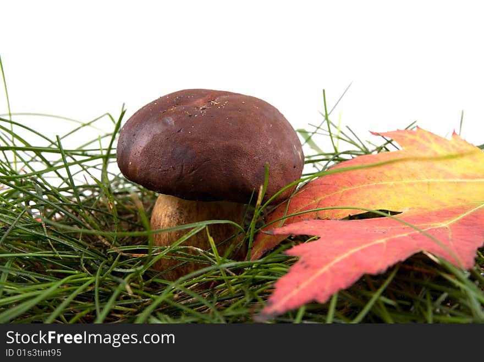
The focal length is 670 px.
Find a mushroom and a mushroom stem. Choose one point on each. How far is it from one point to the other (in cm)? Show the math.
Mushroom: pixel (207, 162), depth ≈ 26.5 cm
Mushroom stem: pixel (200, 239), depth ≈ 30.5 cm
Gap in the image plane ≈ 3.4 cm
Depth gap = 30.5 - 26.5 = 4.0 cm
Distance = √(gap in the image plane² + depth gap²) = √(3.4² + 4.0²) = 5.2 cm
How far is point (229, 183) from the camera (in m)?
0.27
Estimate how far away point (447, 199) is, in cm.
25.3
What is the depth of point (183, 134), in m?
0.27
